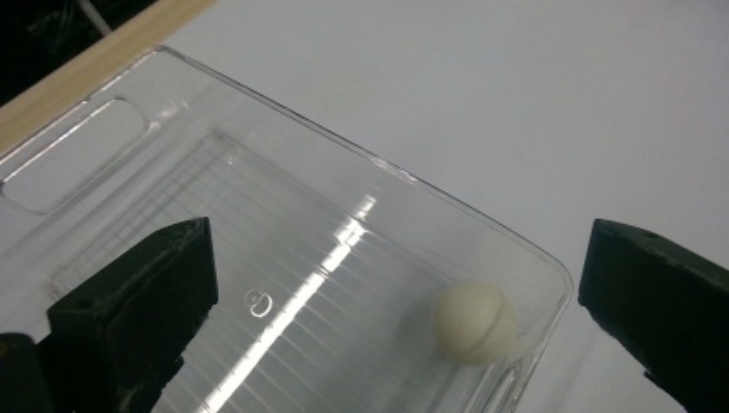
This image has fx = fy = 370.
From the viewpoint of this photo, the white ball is 16.7cm away.
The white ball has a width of 3.6cm.
